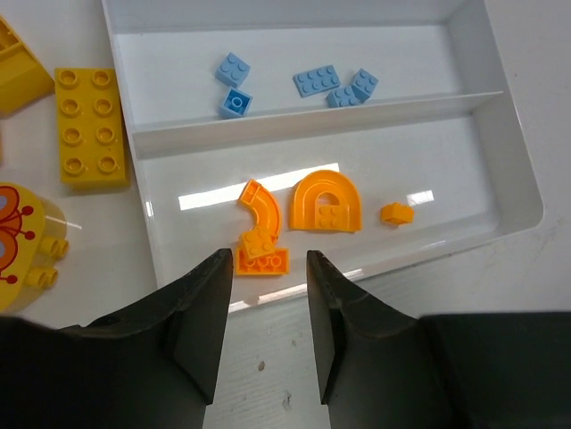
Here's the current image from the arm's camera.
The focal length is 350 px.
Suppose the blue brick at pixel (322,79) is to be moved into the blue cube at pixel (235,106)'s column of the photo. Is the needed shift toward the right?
no
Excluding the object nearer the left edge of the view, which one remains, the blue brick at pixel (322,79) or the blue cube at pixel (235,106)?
the blue brick
